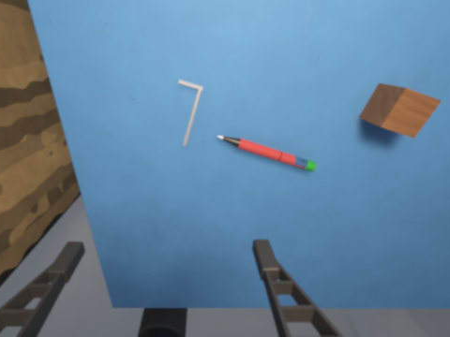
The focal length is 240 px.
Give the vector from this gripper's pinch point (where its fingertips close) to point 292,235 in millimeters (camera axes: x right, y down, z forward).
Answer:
(132, 58, 245)

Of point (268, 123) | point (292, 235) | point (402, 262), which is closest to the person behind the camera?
point (268, 123)

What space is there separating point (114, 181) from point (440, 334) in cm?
273.2

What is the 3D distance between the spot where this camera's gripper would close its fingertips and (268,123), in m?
0.21

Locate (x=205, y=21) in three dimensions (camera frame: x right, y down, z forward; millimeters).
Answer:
(-21, -150, 247)

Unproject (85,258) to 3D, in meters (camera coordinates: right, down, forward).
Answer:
(-0.896, 0.582, 1.468)

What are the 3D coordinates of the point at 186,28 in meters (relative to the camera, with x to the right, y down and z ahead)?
(-0.041, -0.145, 0.248)

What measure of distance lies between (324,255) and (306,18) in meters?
0.33

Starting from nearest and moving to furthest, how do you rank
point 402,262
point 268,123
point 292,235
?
point 268,123, point 292,235, point 402,262

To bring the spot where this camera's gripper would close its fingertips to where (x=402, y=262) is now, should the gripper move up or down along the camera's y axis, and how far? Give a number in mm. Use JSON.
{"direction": "down", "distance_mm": 106}

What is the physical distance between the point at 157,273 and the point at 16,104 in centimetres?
50.0

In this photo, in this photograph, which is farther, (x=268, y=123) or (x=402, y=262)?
(x=402, y=262)

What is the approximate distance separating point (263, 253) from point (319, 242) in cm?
29.6

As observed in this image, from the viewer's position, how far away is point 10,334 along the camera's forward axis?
175.4 cm

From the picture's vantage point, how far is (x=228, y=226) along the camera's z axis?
1.188 feet

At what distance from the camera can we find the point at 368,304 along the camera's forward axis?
0.46 meters

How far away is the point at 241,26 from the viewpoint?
252mm

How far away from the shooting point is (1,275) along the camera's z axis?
18.19 inches

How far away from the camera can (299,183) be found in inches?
13.34

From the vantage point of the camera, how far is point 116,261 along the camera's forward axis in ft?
1.24

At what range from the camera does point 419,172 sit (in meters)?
0.34

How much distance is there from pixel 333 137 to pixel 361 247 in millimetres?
196

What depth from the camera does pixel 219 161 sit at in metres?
0.32

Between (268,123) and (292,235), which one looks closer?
(268,123)

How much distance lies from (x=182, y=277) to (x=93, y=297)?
5.456 ft
